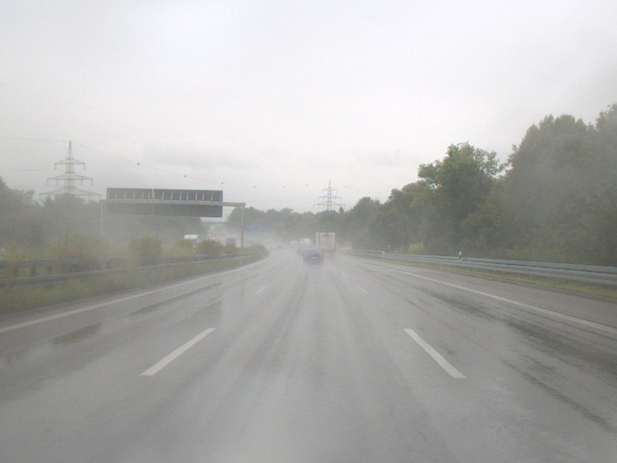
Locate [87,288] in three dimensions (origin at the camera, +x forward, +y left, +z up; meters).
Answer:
(24.96, 6.63, -1.65)

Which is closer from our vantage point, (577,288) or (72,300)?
(72,300)

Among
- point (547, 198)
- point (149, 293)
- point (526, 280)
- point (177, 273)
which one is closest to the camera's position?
point (149, 293)

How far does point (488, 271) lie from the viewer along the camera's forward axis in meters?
43.9

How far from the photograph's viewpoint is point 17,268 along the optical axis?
1968 cm

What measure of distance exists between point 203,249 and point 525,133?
36.0 metres

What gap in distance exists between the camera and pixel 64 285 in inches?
904

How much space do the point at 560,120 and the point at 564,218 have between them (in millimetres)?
15650

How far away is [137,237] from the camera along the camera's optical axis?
3638cm

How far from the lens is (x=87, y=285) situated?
2533cm

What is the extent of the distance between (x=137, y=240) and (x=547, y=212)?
4719cm

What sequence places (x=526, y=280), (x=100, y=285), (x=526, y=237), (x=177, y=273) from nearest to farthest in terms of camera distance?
(x=100, y=285)
(x=526, y=280)
(x=177, y=273)
(x=526, y=237)

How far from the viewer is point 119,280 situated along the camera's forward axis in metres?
28.7

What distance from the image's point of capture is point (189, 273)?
44.5m

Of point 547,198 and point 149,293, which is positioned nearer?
point 149,293

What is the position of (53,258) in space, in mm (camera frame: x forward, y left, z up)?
(27864, 8513, -862)

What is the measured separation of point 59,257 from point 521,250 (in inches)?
1611

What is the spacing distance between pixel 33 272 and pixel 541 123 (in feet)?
211

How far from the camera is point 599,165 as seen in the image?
51373mm

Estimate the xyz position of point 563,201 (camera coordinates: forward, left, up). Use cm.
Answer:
(7461, -2347, 264)

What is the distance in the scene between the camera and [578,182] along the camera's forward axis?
2107 inches

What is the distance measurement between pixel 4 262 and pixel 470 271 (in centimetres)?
3154
